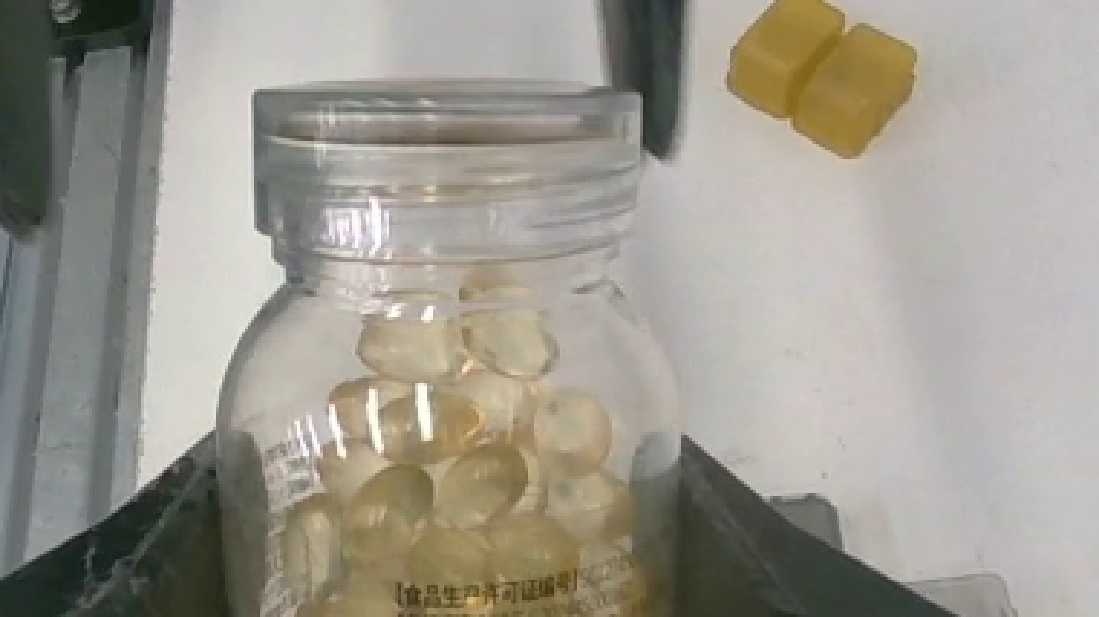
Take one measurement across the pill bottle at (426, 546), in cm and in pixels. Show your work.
Physical size ≈ 4.7 cm
Opposite edges: (226, 546), (673, 546)
Apparent size = 673 - 226 = 447 px
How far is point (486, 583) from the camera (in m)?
0.103
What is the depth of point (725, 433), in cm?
36.4
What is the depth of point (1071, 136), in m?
0.393
